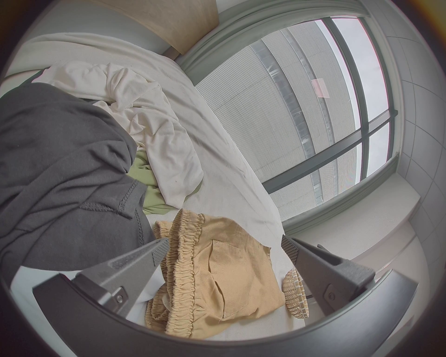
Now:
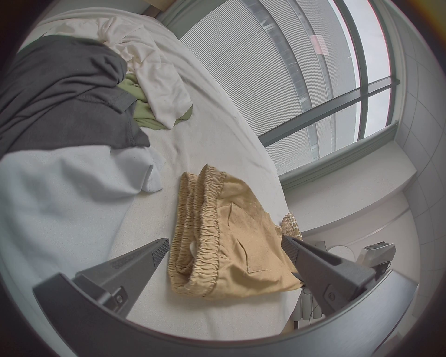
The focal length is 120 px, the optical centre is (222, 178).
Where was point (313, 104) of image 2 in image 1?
[316, 149]
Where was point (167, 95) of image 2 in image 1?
[179, 173]
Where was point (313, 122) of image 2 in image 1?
[316, 168]
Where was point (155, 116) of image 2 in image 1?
[165, 200]
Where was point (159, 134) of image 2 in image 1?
[168, 220]
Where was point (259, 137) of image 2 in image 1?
[263, 183]
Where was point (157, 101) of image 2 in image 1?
[168, 184]
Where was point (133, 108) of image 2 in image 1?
[143, 198]
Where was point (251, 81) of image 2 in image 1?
[258, 131]
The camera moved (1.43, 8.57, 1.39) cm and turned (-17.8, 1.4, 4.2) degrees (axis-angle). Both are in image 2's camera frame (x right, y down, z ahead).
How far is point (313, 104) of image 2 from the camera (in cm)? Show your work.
Same point in image 1: (316, 149)
Lens distortion: too large to triangulate
Depth by eye ≈ 104.7 cm
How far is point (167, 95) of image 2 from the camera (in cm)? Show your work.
Same point in image 1: (179, 173)
Lens distortion: too large to triangulate
Depth by eye ≈ 17.9 cm
